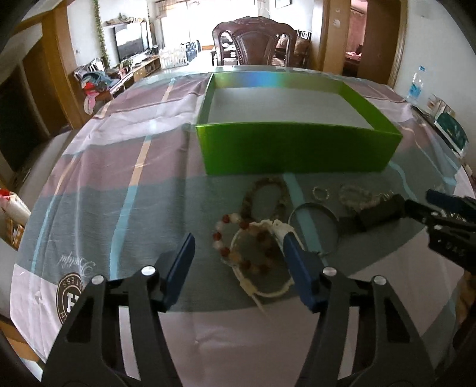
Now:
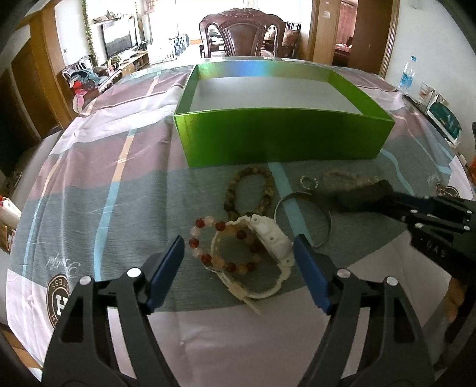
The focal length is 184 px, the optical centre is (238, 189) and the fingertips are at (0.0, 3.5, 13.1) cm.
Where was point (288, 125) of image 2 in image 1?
[304, 138]
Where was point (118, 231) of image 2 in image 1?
[136, 233]
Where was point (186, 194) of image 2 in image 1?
[204, 200]
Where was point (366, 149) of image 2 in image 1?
[375, 162]
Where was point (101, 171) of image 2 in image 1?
[117, 173]
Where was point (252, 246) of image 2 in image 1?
[268, 251]
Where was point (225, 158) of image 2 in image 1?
[242, 167]
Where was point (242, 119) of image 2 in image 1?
[259, 131]
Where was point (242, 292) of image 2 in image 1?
[251, 288]
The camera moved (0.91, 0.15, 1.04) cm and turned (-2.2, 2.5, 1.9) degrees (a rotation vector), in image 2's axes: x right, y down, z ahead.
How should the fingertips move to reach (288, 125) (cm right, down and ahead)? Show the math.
Same point in image 1: (304, 138)
Lens distortion: small
Without the rotation = (304, 138) rotated by (2.2, -2.5, -1.9) degrees = (294, 129)
Shift in x = 294 − 288 = 6 px, too small to triangulate
Estimated depth ≈ 17.3 cm
Right of the camera ≈ 5.0 cm
Down from the camera ≈ -6.5 cm
From the fingertips = (right, down, depth) − fingertips = (5.0, -6.5, 17.3) − (0.0, 3.5, 13.1) = (5.0, -10.0, 4.2) cm
If I closed now, would that point be between the fingertips? no
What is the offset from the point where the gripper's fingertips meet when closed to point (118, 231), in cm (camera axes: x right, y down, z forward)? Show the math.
Same point in image 1: (136, 233)
Lens distortion: too large to triangulate
Estimated depth ≈ 16.1 cm
Right of the camera ≈ -12.7 cm
Down from the camera ≈ 4.5 cm
From the fingertips = (right, down, depth) − fingertips = (-12.7, 4.5, 16.1) − (0.0, 3.5, 13.1) = (-12.7, 1.0, 3.0) cm
If I closed now, would that point be between the fingertips? no
